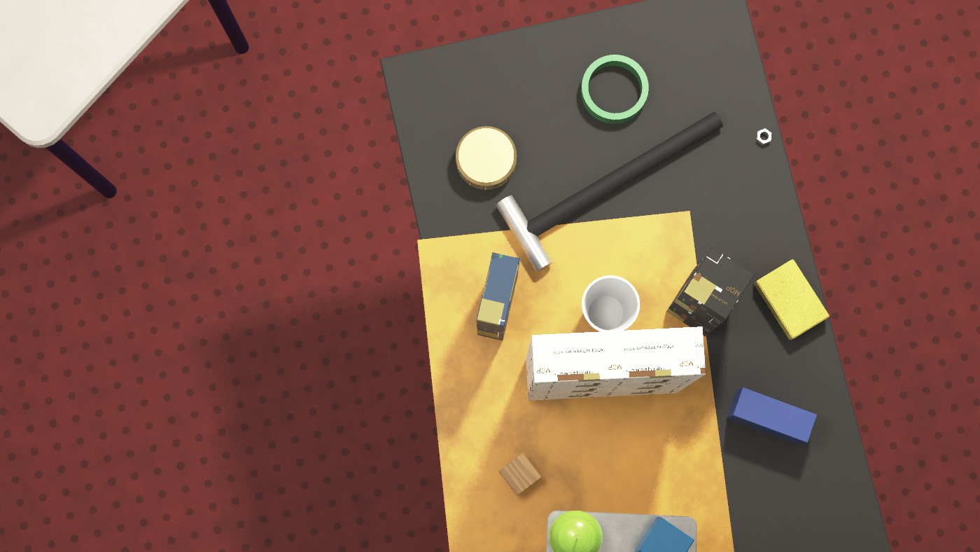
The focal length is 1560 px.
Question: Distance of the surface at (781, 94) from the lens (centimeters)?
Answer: The distance between the lens and the surface at (781, 94) is 303 centimetres.

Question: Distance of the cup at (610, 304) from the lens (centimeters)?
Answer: The distance between the lens and the cup at (610, 304) is 216 centimetres.

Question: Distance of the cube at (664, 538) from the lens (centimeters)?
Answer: The distance between the lens and the cube at (664, 538) is 188 centimetres.

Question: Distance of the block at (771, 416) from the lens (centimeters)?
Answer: The distance between the lens and the block at (771, 416) is 208 centimetres.

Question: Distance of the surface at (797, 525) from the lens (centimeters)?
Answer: The distance between the lens and the surface at (797, 525) is 212 centimetres.

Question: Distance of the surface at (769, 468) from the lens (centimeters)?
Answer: The distance between the lens and the surface at (769, 468) is 213 centimetres.

